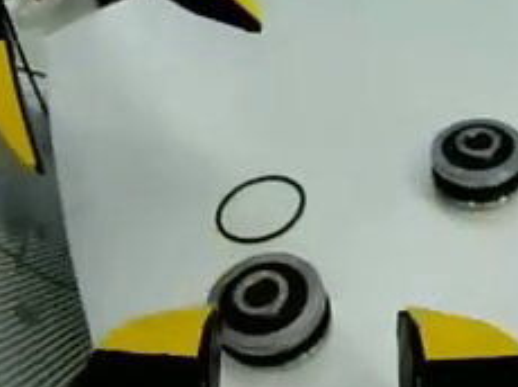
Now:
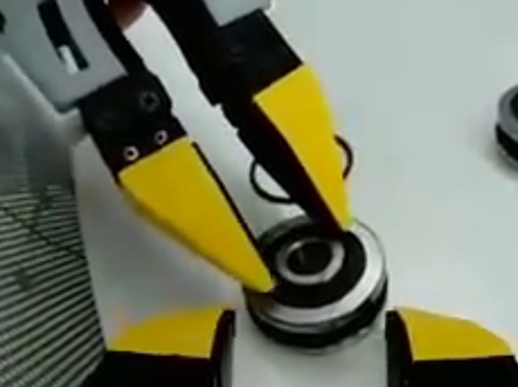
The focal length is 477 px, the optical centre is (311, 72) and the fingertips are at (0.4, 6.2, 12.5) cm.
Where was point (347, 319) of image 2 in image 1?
[298, 342]
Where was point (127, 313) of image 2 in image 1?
[114, 315]
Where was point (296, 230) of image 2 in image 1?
[252, 268]
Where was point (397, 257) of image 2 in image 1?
[339, 287]
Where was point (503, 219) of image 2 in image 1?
[435, 249]
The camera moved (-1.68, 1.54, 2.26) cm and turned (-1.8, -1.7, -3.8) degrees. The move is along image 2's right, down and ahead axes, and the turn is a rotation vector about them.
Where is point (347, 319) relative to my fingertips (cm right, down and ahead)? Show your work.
In image 1: (298, 342)
Lens distortion: too large to triangulate
Depth by eye ≈ 11.5 cm
Right of the camera ≈ 1.0 cm
Down from the camera ≈ 6.6 cm
Offset = (right, down, depth) - fingertips = (1.0, 6.6, 11.5) - (0.4, 6.2, 12.5) = (0.6, 0.4, -1.0) cm
Between the fingers? yes
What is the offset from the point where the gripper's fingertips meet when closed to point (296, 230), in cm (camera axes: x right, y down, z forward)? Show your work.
In image 1: (252, 268)
Lens distortion: too large to triangulate
Depth by eye ≈ 13.9 cm
Right of the camera ≈ -0.5 cm
Down from the camera ≈ 4.8 cm
Offset = (right, down, depth) - fingertips = (-0.5, 4.8, 13.9) - (0.4, 6.2, 12.5) = (-0.9, -1.4, 1.4) cm
Between the fingers? maybe
